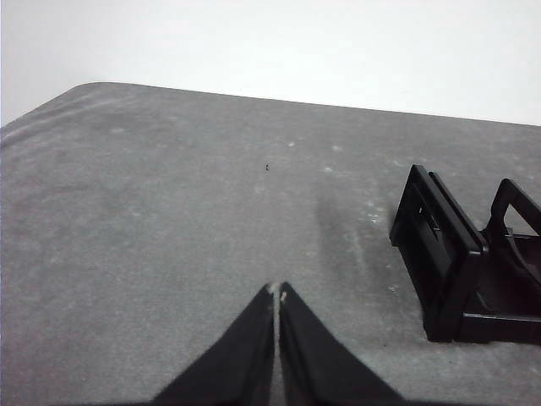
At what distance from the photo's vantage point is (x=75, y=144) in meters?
0.48

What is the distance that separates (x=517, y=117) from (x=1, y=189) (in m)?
0.79

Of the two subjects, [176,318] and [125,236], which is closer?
[176,318]

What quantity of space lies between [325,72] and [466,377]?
1.801 ft

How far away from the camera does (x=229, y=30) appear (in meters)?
0.65

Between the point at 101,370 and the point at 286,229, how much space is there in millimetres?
192

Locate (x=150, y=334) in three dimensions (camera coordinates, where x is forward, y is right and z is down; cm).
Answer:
(25.2, -8.3, 8.6)

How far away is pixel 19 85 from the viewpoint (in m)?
0.72

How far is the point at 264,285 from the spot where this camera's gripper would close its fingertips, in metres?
0.17

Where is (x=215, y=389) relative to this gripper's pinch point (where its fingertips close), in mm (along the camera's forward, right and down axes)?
(-53, -12, 4)

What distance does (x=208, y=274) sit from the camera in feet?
0.99

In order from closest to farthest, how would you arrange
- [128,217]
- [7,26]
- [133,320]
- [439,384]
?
1. [439,384]
2. [133,320]
3. [128,217]
4. [7,26]

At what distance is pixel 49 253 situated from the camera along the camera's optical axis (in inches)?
12.19

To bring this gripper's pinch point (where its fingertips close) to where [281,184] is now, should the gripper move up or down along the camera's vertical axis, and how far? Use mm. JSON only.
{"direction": "up", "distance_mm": 51}

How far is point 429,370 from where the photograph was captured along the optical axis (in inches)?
9.68

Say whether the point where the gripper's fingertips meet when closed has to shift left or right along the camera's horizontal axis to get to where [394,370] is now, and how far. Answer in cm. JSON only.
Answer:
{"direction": "right", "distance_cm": 7.3}

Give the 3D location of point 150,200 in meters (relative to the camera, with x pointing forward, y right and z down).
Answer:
(0.388, -0.127, -0.004)

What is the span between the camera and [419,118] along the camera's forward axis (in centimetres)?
68.2

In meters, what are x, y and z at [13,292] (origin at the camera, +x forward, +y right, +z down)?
(0.273, -0.186, 0.063)

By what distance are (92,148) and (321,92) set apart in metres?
0.40

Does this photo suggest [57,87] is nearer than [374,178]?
No

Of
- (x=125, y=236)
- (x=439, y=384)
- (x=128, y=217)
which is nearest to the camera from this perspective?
(x=439, y=384)

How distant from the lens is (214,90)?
0.70 m

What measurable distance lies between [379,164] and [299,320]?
17.30 inches

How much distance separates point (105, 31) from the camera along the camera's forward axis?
2.167 ft

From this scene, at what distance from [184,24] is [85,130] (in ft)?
0.86
